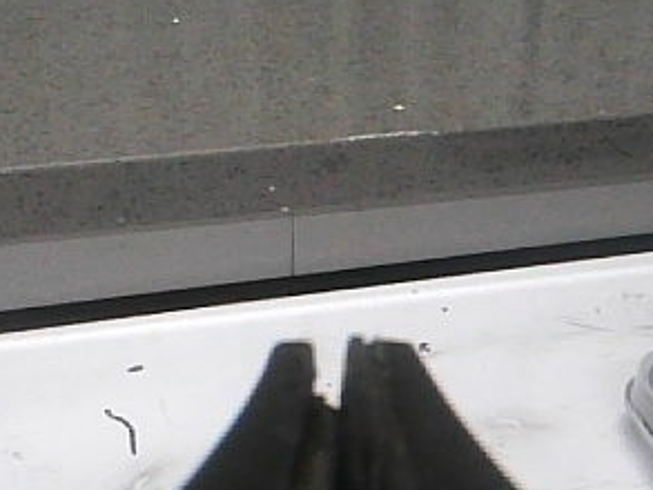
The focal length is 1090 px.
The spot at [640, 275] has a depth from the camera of 622 mm.
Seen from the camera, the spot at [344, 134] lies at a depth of 564 mm.
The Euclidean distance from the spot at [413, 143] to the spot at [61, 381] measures 213 mm.
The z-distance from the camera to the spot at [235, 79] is 625 mm.
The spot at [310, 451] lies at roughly 99 mm from the camera.
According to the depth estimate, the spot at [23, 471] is 494 mm from the camera.
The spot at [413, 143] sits 568 mm from the camera.
